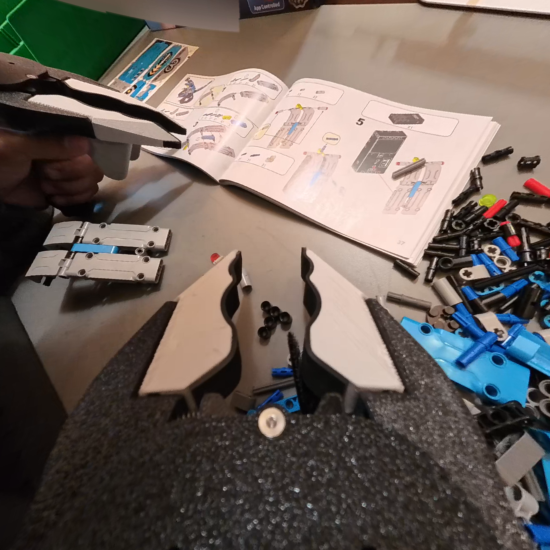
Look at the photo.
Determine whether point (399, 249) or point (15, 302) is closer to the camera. Point (399, 249)
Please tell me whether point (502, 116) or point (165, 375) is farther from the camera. Point (502, 116)
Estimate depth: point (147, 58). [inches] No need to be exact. 15 in
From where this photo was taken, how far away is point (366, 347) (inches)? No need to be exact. 3 in
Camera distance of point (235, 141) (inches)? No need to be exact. 9 in
